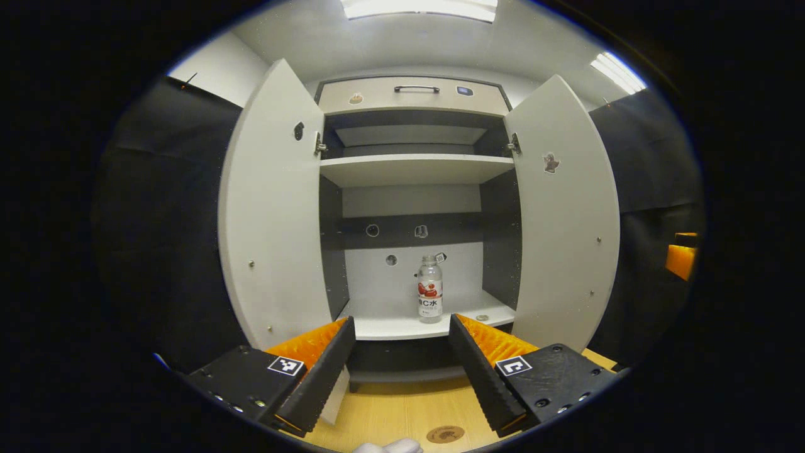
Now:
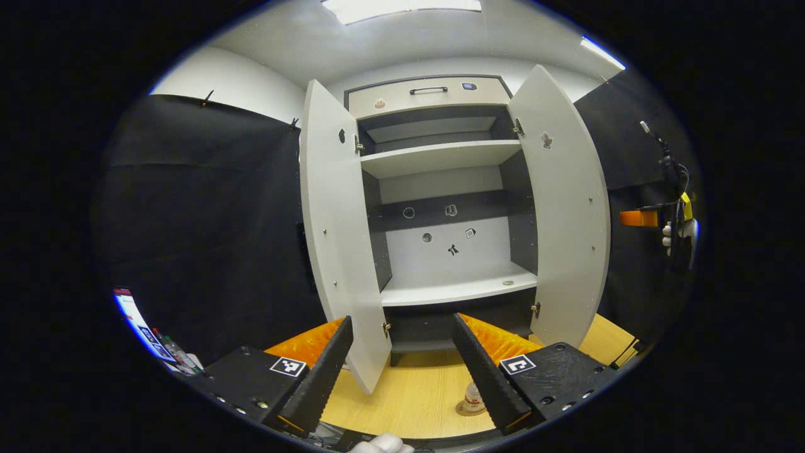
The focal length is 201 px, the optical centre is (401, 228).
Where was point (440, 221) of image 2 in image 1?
[408, 242]
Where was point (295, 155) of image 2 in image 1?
hidden
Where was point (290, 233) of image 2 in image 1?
hidden
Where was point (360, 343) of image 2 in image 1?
hidden
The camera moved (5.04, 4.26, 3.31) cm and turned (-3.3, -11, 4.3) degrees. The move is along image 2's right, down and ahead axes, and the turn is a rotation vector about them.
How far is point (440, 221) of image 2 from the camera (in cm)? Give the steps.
Same point in image 1: (408, 242)
Lens distortion: small
Without the rotation = (408, 242) rotated by (3.3, 11, -4.3) degrees = (448, 229)
Shift in x = 448 − 440 = 8 px, too small to triangulate
Estimated depth ≈ 70.2 cm
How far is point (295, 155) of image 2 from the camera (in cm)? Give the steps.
Same point in image 1: hidden, so can't triangulate
Estimated depth ≈ 98.7 cm
